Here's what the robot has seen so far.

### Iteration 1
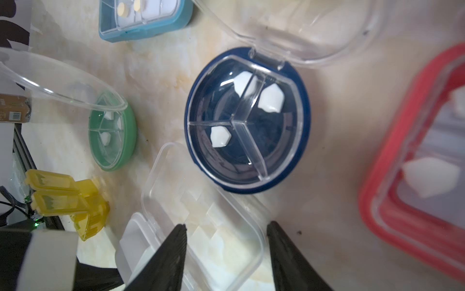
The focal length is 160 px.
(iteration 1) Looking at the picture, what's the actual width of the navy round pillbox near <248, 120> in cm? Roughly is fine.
7 cm

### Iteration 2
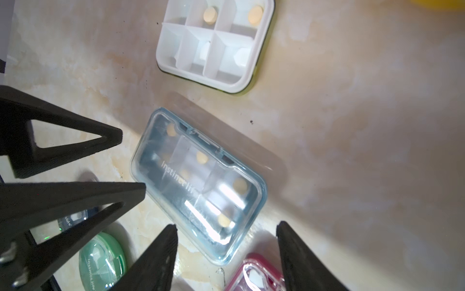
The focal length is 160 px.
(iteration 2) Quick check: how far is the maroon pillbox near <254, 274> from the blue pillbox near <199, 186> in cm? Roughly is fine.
It comes to 7 cm.
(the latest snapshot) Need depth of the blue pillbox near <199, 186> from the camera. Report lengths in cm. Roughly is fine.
It's about 15 cm away.
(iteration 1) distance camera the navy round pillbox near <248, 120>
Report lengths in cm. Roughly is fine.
10 cm from the camera.
